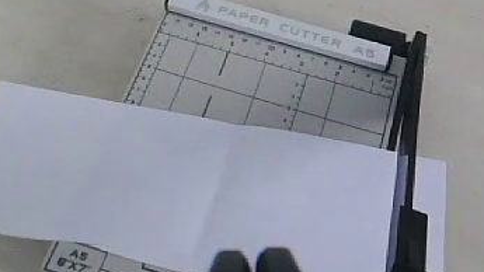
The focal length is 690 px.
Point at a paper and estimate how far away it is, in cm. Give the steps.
Position in the image: (162, 188)
Edge pixels: (159, 266), (189, 117)
Size in the image = √((189 − 159)² + (266 − 117)²) = 152 px
Real size ≈ 10.0 cm
Distance = focal length × real size / size in the image = 690 × 10.0 / 152 = 45.4 cm
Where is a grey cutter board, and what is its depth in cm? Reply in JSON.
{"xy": [205, 69], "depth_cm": 48.0}
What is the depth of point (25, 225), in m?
0.415
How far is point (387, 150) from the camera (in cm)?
45.7
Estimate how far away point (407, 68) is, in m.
0.487
